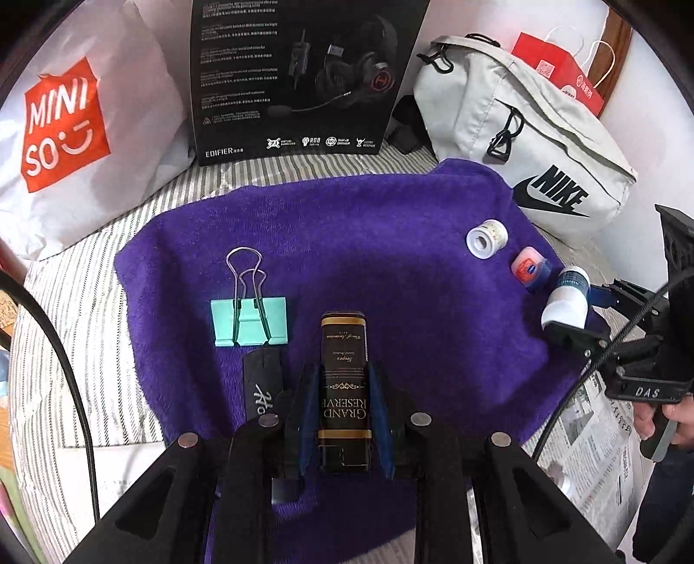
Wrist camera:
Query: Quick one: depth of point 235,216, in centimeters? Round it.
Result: 16 cm.
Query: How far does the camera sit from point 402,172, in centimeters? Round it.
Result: 28 cm.
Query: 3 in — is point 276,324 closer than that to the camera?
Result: Nope.
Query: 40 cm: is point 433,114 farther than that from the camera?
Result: Nope.
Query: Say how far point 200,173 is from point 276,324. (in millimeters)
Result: 198 mm.
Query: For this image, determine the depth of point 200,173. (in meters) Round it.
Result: 0.22 m.
